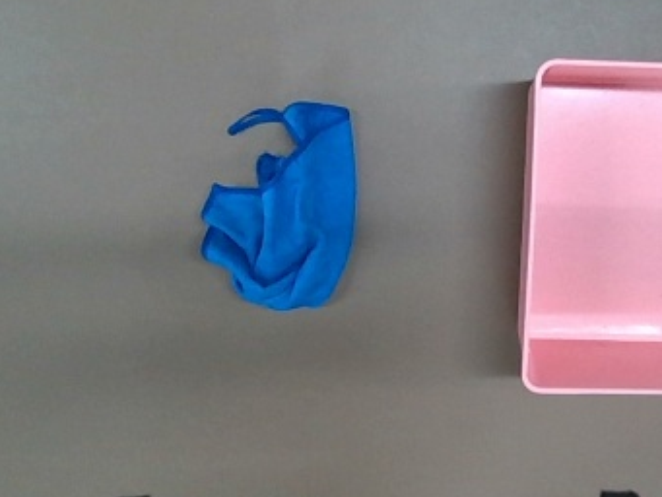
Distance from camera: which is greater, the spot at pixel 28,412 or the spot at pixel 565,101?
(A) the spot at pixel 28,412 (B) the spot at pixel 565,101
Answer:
A
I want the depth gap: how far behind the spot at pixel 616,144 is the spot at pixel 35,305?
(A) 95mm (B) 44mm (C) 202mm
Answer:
A
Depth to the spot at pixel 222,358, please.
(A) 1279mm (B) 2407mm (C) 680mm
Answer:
C
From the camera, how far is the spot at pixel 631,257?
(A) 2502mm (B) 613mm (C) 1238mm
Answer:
B
